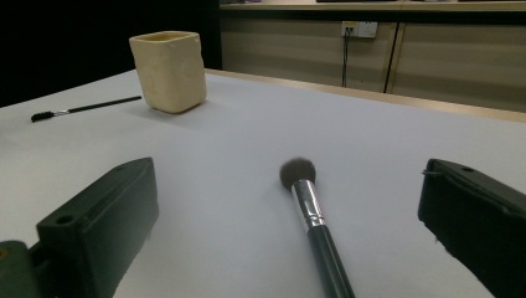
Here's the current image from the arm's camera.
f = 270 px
If each object's y is its pixel distance from the top edge of the image, which is farther from zero, the thin mascara-style wand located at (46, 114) or the cup? Return JSON.
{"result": "the thin mascara-style wand"}
Looking from the camera, on which side of the thin mascara-style wand would you fail to find the cup, left or right? Return JSON.
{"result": "left"}
In a mirror-image copy of this picture, where would the cup be relative to the thin mascara-style wand: right or left? Return JSON.
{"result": "left"}
